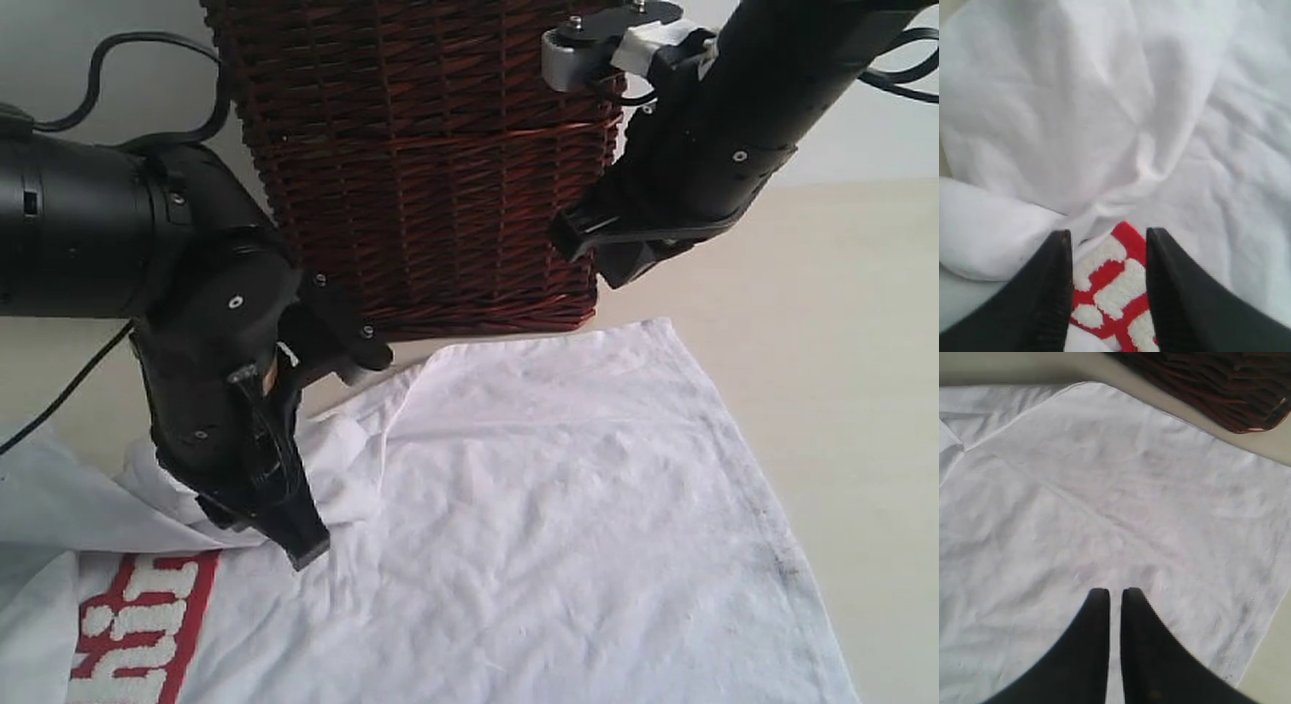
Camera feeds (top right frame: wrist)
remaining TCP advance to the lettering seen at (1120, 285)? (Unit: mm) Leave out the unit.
70
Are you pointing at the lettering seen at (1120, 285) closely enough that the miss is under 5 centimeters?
no
